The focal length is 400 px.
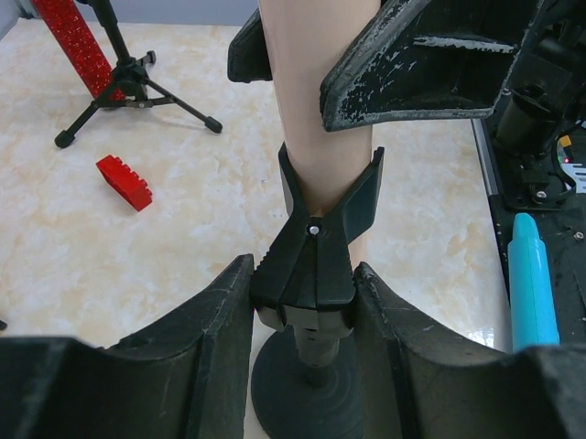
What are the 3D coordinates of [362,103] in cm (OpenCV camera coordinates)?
(2.0, -3.3, 11.2)

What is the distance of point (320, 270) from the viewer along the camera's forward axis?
0.13m

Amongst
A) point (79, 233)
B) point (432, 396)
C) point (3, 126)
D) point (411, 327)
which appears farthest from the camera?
point (3, 126)

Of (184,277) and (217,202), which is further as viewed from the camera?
(217,202)

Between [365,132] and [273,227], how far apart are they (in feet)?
0.94

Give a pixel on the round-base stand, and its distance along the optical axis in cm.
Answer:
(303, 395), 31.2 cm

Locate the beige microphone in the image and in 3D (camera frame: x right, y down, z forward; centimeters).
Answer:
[299, 82], at (0.2, -4.0, 11.7)

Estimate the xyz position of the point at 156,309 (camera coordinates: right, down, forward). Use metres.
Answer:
(-0.127, 0.084, 0.369)

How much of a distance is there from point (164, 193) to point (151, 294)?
12.2cm

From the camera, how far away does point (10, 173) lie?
0.47 metres

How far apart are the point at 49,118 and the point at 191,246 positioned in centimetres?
29.2

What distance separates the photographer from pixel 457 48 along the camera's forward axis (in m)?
0.13

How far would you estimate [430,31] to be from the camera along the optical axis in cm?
11.5

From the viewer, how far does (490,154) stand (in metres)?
0.46

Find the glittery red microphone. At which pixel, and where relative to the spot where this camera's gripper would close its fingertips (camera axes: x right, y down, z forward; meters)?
(76, 41), offset (-0.251, -0.223, 0.305)

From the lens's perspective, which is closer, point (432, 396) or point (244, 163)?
point (432, 396)

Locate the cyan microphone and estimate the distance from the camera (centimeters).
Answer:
[533, 283], 33.5 centimeters

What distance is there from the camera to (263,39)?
127 millimetres

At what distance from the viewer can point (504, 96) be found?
0.50 metres

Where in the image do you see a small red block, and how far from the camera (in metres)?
[125,181], 0.418 metres

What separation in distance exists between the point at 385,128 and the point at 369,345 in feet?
1.40

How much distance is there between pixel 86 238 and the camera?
41.5 centimetres
